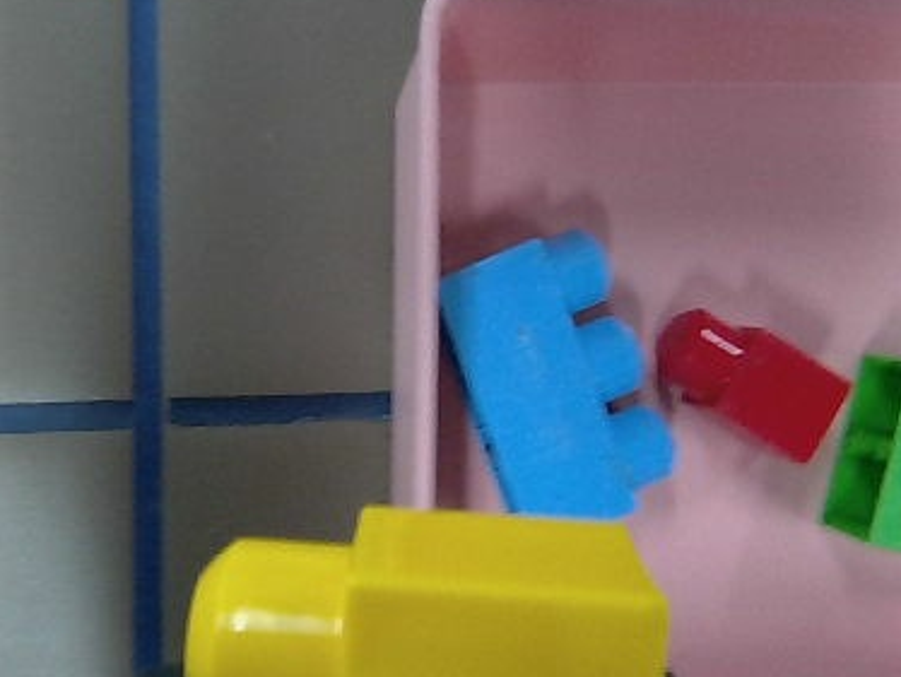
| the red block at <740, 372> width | 3.1 cm |
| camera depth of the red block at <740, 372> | 36.1 cm |
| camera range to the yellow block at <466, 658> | 13.6 cm |
